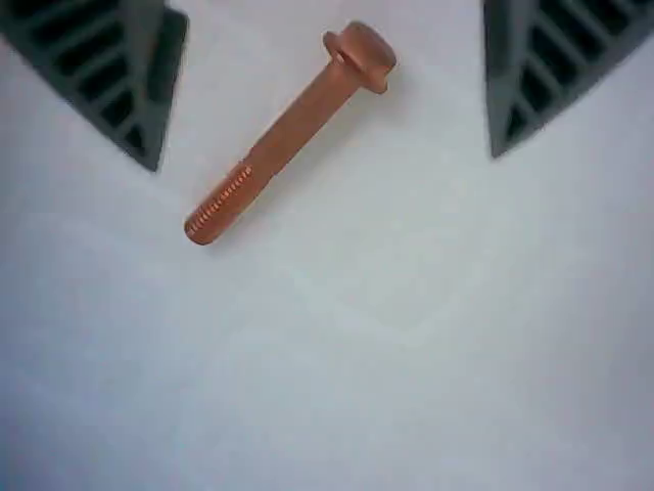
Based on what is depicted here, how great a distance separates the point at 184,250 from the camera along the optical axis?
245 mm

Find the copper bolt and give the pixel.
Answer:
(290, 129)
